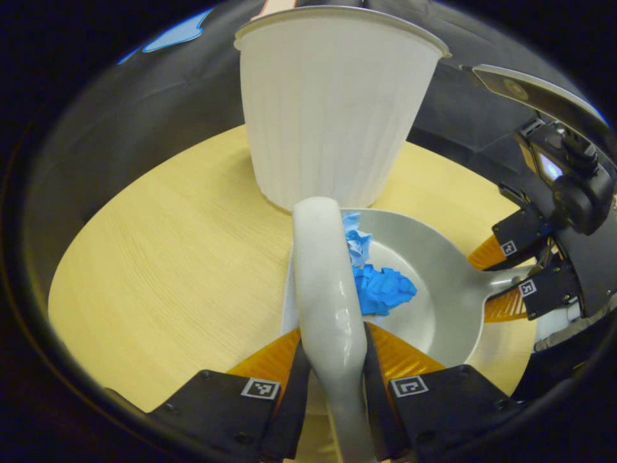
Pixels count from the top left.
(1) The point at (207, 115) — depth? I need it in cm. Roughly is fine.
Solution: The point at (207, 115) appears at a camera distance of 39cm.
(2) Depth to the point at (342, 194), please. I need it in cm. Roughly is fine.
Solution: The z-distance from the camera to the point at (342, 194) is 23cm.
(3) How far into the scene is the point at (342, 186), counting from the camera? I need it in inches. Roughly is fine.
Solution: From where the picture was taken, the point at (342, 186) is about 9in away.
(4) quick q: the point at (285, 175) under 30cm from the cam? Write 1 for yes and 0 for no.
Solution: 1
